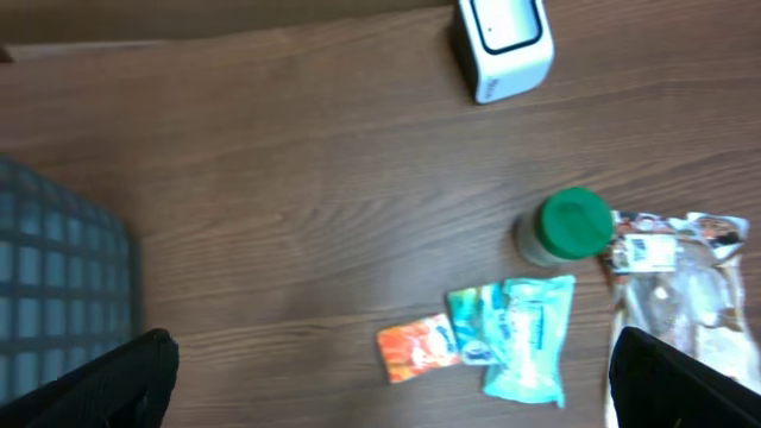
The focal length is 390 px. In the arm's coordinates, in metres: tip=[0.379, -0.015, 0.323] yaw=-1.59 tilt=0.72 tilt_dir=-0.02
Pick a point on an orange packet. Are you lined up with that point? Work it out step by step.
Orange packet: at (419, 345)
Going straight down, the gripper lands at: (380, 327)
Gap right in the image: about 0.038 m
Gap up in the image: about -0.016 m
Image right, in the arm's axes = (cos(yaw), sin(yaw)) = (cos(-1.59), sin(-1.59)) = (-0.019, -1.000)
Image up, in the arm's axes = (-sin(yaw), cos(yaw)) = (1.000, -0.019)
Move = gap right * image right + gap up * image up = 0.038 * (-0.019, -1.000) + (-0.016) * (1.000, -0.019) = (-0.017, -0.038) m
Target = tip + move = (0.379, -0.015) + (-0.017, -0.038) = (0.362, -0.053) m
Distance to move = sqrt((-0.017)^2 + (-0.038)^2) = 0.042 m
Lined up (within 0.02 m)? 0.042 >= 0.02, so no
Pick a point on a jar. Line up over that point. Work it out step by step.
Jar: at (564, 233)
Going straight down, the gripper lands at: (380, 327)
Gap right in the image: about 0.166 m
Gap up in the image: about 0.084 m
Image right, in the arm's axes = (cos(yaw), sin(yaw)) = (cos(-1.59), sin(-1.59)) = (-0.019, -1.000)
Image up, in the arm's axes = (-sin(yaw), cos(yaw)) = (1.000, -0.019)
Move = gap right * image right + gap up * image up = 0.166 * (-0.019, -1.000) + 0.084 * (1.000, -0.019) = (0.081, -0.168) m
Target = tip + move = (0.379, -0.015) + (0.081, -0.168) = (0.460, -0.183) m
Distance to move = sqrt(0.081^2 + (-0.168)^2) = 0.187 m
Lined up before moving (within 0.02 m)? 0.187 >= 0.02, so no
